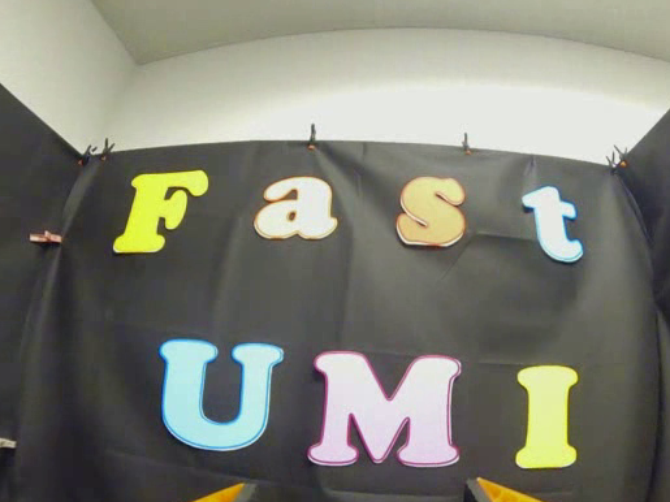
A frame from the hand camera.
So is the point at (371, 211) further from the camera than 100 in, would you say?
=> no
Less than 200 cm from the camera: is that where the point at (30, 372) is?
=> yes
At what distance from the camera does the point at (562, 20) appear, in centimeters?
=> The camera is 174.4 cm from the point at (562, 20).
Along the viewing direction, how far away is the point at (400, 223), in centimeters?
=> Maybe 116.0 cm.
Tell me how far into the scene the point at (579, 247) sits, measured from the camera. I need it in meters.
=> Depth: 1.054 m.
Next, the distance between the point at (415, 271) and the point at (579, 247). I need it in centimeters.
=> I'd say 48.0 cm.
